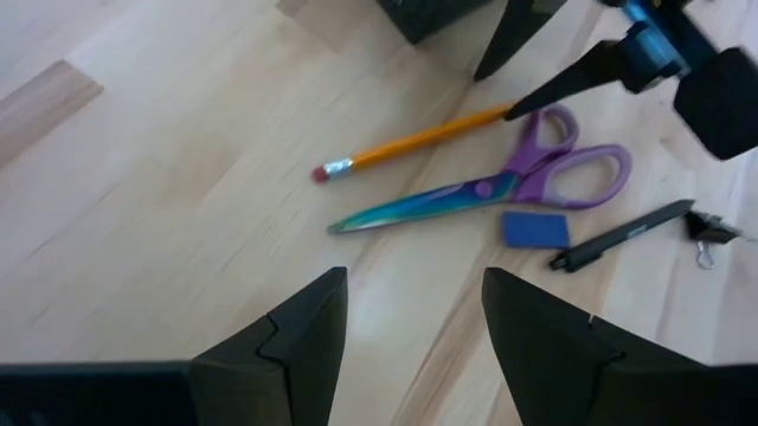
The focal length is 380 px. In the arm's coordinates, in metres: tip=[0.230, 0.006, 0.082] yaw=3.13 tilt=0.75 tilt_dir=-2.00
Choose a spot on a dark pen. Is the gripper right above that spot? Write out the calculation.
Dark pen: at (622, 234)
Spot straight below the gripper: (342, 308)
Error right in the picture: about 0.181 m
Error up in the picture: about 0.051 m
Picture right, in the arm's axes = (cos(yaw), sin(yaw)) = (cos(3.13), sin(3.13)) = (-1.000, 0.012)
Picture up, in the arm's axes = (-sin(yaw), cos(yaw)) = (-0.012, -1.000)
Move = error right * picture right + error up * picture up = 0.181 * (-1.000, 0.012) + 0.051 * (-0.012, -1.000) = (-0.182, -0.049) m
Goal = tip + move = (0.230, 0.006) + (-0.182, -0.049) = (0.048, -0.043) m
Length of the move = sqrt((-0.182)^2 + (-0.049)^2) = 0.188 m
Lined up (within 0.02 m)? 0.188 >= 0.02, so no
